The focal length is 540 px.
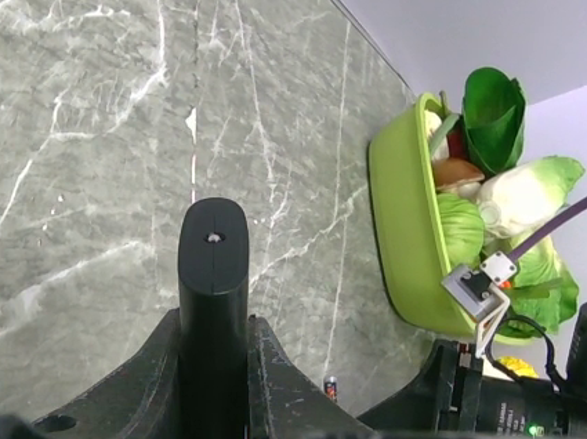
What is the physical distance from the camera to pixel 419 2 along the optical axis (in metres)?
0.750

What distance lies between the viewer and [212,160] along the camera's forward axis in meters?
0.404

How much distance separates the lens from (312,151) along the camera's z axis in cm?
54.2

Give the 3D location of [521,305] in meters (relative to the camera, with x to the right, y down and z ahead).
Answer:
(0.289, 0.111, 0.706)

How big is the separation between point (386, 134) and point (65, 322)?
17.81 inches

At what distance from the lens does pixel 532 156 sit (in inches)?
35.88

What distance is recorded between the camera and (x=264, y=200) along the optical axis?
44.6 cm

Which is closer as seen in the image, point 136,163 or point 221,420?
point 221,420

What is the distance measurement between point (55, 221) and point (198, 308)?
21.1cm

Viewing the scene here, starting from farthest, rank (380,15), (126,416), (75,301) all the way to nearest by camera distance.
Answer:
1. (380,15)
2. (75,301)
3. (126,416)

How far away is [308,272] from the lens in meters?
0.474

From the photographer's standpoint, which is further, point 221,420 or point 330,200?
point 330,200

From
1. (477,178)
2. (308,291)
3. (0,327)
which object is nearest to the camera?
(0,327)

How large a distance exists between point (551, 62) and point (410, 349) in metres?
0.516

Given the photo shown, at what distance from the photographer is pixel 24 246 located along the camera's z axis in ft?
0.847

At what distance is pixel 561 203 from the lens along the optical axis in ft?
2.327

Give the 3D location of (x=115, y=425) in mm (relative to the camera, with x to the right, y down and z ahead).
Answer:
(-25, 29, 71)

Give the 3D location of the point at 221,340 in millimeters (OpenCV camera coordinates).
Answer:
(-14, 23, 101)

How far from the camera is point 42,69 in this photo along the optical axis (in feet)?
0.978

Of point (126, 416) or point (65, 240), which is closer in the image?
point (126, 416)

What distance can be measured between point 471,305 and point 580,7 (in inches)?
21.95

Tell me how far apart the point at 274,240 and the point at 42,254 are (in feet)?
0.687

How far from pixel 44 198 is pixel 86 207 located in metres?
0.026
